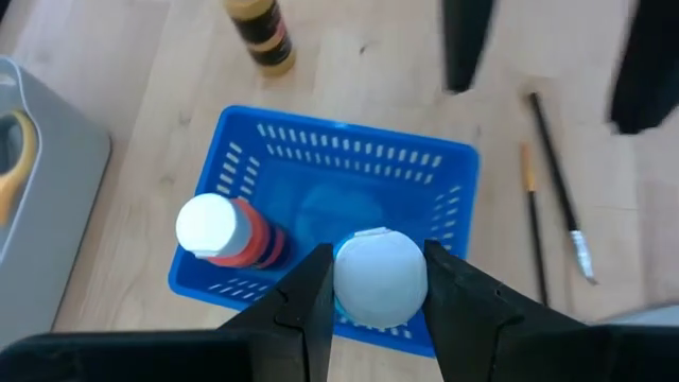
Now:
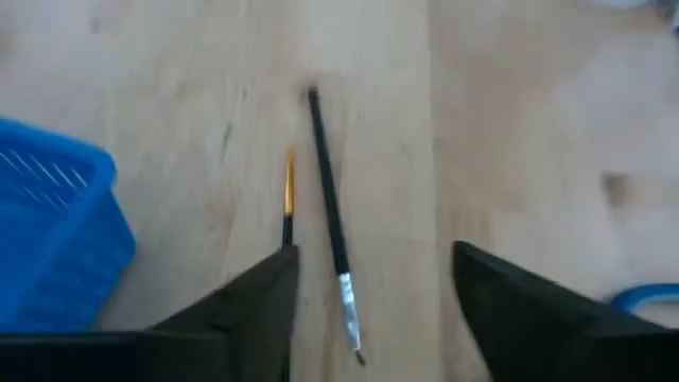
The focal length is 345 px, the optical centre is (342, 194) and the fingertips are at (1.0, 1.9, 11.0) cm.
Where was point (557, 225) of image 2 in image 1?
out of view
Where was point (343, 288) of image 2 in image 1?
[575, 238]
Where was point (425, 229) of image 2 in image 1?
[628, 199]
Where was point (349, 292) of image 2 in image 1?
[579, 240]
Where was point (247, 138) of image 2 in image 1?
[491, 135]
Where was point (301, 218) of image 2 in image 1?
[538, 191]
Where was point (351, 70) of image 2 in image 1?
[557, 73]
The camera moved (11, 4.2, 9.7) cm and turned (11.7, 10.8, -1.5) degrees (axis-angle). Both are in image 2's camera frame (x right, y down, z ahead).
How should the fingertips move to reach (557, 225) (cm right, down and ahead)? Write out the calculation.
In image 1: out of view, so can't triangulate
Depth ≈ 17.1 cm
Right of the camera ≈ 10.8 cm
Down from the camera ≈ 1.6 cm
From the fingertips = (right, down, depth) − fingertips = (10.8, 1.6, 17.1) − (1.0, 1.9, 11.0) = (9.8, -0.3, 6.1) cm
If I closed now, would that point be between the fingertips? no
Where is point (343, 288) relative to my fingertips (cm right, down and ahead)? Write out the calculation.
In image 1: (575, 238)
Lens distortion: small
Corrected for the turn = (575, 238) rotated by (-11.7, -10.8, 1.5) degrees = (496, 309)
Shift in x = 496 − 343 = 153 px
Pixels from centre = 496 − 342 = 154 px
Depth = (focal length × move right − pixels from centre × move ahead) ÷ shift = (345 × 11 − 154 × 9.7) ÷ 153 = (3795 − 1493.8) ÷ 153 = 2301.2 ÷ 153 = 15.0 cm
Right of the camera = (x − centre x) × depth ÷ focal length = (343 − 342) × 15.0 ÷ 345 = 0.0 cm
Down from the camera = (y − centre y) × depth ÷ focal length = (288 − 194) × 15.0 ÷ 345 = 4.1 cm
From the fingertips = (right, down, depth) − fingertips = (0.0, 4.1, 15.0) − (1.0, 1.9, 11.0) = (-1.0, 2.2, 4.0) cm
If I closed now, would that point be between the fingertips? no
